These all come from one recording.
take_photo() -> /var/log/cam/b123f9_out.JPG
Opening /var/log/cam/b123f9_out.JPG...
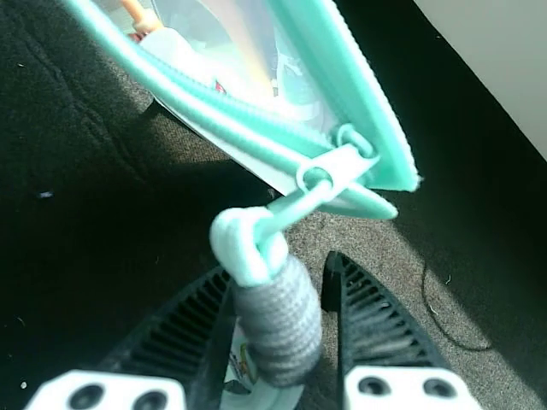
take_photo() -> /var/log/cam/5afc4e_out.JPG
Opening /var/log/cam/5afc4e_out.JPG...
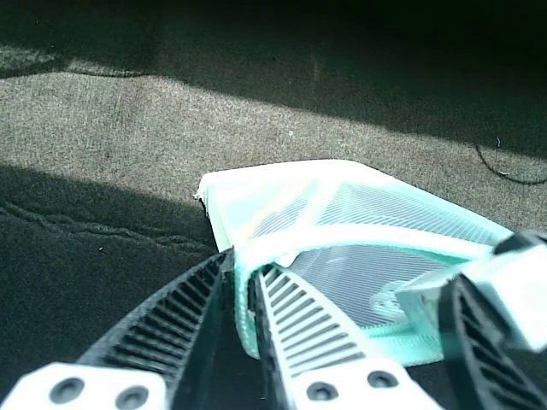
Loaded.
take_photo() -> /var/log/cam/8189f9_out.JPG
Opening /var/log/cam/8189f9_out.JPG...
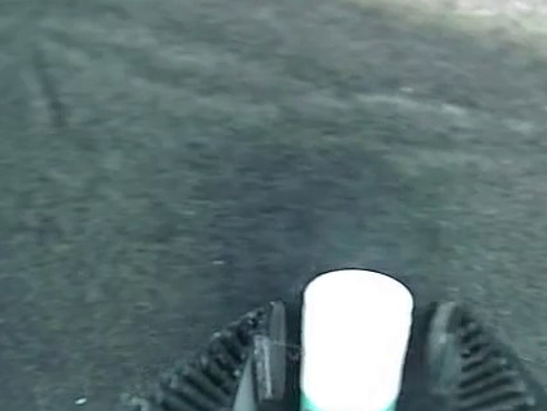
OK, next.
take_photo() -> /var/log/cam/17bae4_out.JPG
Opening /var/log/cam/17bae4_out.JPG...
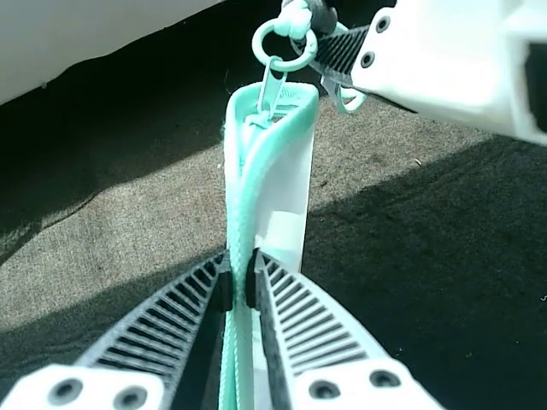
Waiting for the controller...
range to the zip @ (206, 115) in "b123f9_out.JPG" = 8.8 centimeters.
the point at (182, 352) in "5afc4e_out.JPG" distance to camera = 9.6 centimeters.
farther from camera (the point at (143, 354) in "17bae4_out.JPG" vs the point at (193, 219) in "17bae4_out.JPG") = The point at (193, 219) in "17bae4_out.JPG".
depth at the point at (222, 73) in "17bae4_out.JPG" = 43.6 centimeters.
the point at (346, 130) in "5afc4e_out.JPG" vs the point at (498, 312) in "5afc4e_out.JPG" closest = The point at (498, 312) in "5afc4e_out.JPG".
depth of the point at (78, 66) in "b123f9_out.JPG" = 27.0 centimeters.
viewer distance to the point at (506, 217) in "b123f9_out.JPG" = 33.4 centimeters.
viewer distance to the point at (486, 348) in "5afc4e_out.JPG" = 11.0 centimeters.
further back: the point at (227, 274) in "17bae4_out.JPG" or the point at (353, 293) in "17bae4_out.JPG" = The point at (353, 293) in "17bae4_out.JPG".
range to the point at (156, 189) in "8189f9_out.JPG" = 12.1 centimeters.
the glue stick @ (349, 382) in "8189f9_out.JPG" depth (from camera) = 10.9 centimeters.
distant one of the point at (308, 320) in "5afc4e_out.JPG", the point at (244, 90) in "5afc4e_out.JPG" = The point at (244, 90) in "5afc4e_out.JPG".
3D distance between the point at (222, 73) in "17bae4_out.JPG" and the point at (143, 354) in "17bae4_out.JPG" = 39.5 centimeters.
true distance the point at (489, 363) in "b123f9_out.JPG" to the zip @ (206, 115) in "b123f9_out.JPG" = 30.7 centimeters.
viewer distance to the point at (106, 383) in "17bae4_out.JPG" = 7.3 centimeters.
